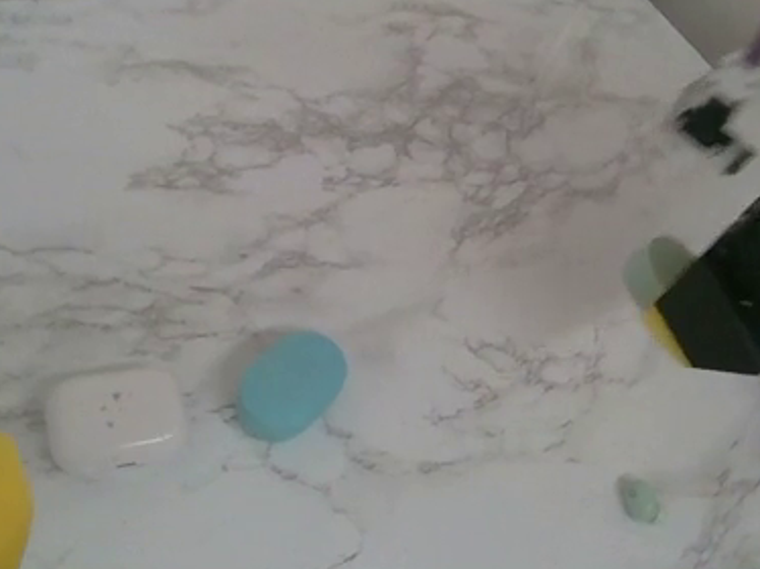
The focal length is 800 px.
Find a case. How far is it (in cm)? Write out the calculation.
Location: (291, 385)
Opposite edges: (244, 429), (332, 342)
Apparent span = √((332 − 244)² + (429 − 342)²) = 124 px
Physical span ≈ 6.1 cm
Distance = focal length × physical span / apparent span = 800 × 6.1 / 124 = 39.4 cm
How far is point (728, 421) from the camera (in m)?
0.49
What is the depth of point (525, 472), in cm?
42.2
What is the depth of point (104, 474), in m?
0.35
